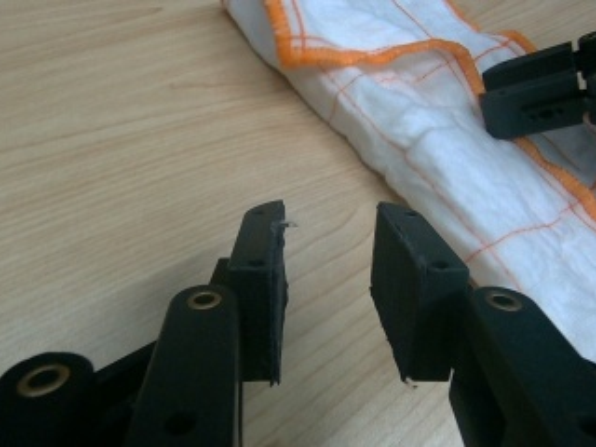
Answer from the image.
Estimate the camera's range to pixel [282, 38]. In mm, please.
183
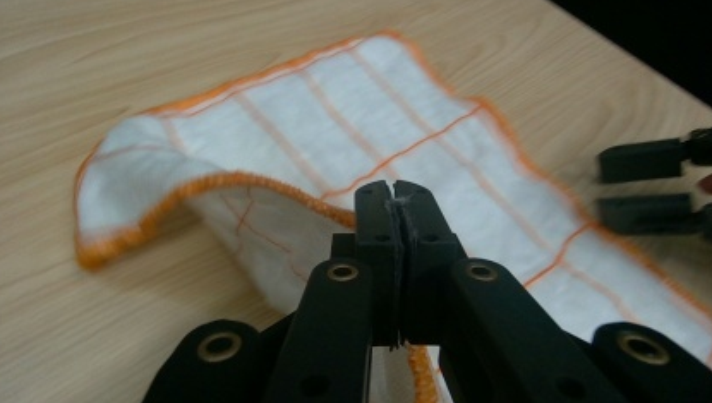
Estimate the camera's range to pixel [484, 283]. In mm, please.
70
